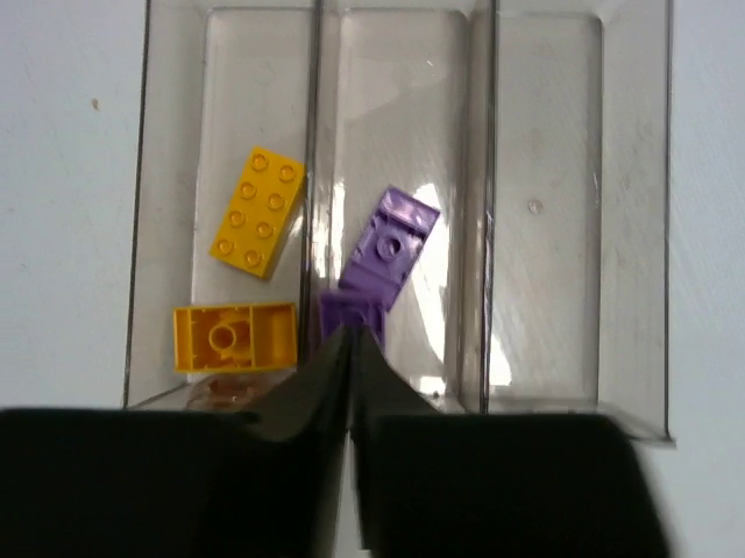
| sideways move to the purple brick located at (387, 252) | right 0.013 metres |
| estimated depth of the purple brick located at (387, 252) | 0.236 metres |
